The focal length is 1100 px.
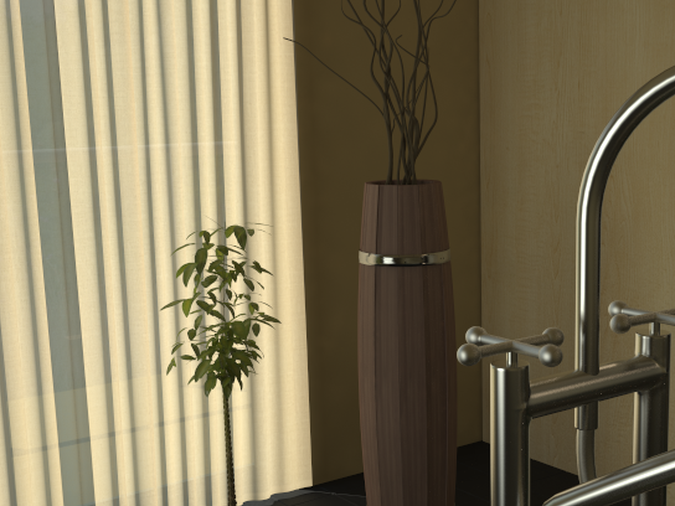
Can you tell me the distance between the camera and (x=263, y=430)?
10.5ft

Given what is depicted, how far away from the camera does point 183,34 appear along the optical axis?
2973 millimetres

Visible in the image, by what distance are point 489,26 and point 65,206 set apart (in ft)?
4.79

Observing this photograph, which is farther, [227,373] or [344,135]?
[344,135]

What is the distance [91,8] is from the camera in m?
2.82

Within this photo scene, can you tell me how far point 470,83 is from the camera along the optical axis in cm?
355

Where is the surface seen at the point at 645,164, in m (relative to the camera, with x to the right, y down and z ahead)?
(0.85, -0.25, 3.00)

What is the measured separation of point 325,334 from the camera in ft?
11.0

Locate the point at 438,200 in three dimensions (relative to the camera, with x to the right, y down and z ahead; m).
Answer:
(0.23, -0.12, 2.55)

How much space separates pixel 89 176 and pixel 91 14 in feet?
1.30

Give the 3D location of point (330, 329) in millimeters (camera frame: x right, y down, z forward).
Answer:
(-20, 232, 3347)

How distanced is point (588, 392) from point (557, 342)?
0.05 meters

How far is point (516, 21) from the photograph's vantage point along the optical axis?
3383 millimetres

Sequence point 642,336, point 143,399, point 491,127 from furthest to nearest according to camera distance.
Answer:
point 491,127, point 143,399, point 642,336

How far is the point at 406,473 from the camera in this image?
2.57m

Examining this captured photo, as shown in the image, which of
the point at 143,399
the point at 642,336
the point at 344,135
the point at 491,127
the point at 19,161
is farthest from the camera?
the point at 491,127

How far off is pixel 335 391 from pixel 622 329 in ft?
8.34

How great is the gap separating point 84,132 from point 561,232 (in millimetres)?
1399

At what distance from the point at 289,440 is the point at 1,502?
82cm

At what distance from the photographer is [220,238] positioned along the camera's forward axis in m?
3.08

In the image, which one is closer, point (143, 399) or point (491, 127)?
point (143, 399)

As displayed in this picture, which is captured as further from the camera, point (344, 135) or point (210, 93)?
point (344, 135)

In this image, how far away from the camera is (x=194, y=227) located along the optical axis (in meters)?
3.04
